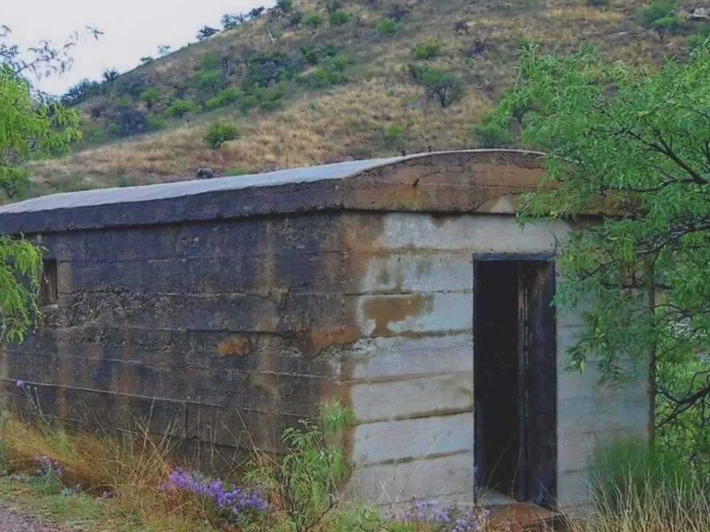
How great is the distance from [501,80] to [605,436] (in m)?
31.3

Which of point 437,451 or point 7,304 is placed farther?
point 437,451

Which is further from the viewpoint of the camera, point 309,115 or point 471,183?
point 309,115

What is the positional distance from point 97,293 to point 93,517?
215cm

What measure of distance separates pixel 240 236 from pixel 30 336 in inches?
121

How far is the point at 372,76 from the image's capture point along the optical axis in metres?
41.0

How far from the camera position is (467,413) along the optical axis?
23.0 ft

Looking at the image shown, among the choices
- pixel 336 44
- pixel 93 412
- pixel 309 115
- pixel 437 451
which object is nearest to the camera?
pixel 437 451

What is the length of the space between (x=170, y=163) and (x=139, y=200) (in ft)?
89.2

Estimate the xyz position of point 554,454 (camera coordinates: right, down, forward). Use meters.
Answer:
(1.44, 1.36, 7.55)

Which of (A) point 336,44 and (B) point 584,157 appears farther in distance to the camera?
(A) point 336,44

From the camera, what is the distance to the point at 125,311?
8.15m

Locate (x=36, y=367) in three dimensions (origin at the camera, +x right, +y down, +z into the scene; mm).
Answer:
(-2810, 897, 9123)

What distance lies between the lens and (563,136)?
21.2 ft

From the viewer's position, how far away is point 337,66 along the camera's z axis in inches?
1678

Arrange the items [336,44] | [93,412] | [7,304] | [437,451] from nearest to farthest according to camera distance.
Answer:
[7,304] → [437,451] → [93,412] → [336,44]

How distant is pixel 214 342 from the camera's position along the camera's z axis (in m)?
7.36

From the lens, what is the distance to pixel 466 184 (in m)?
7.02

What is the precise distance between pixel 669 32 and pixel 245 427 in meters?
34.3

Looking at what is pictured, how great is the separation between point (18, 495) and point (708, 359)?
5384mm

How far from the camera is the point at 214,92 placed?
44877 mm

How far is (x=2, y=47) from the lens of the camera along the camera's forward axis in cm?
604

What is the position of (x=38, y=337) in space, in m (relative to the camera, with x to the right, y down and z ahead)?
(-2.79, 0.63, 9.11)
